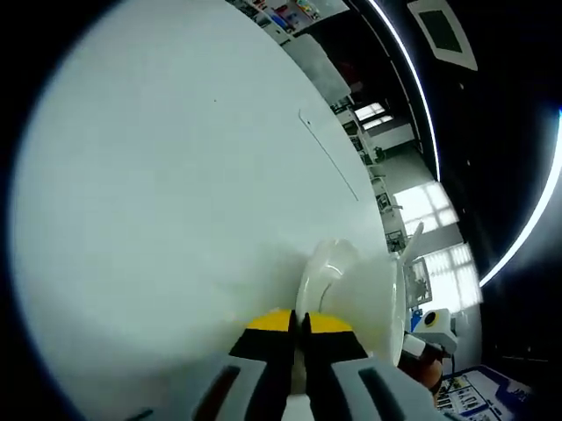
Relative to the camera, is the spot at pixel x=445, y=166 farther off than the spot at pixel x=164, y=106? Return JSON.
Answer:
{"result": true}
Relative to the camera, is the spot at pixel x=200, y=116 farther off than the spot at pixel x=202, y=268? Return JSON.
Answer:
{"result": true}
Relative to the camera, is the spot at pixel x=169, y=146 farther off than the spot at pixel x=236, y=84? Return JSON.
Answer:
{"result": false}
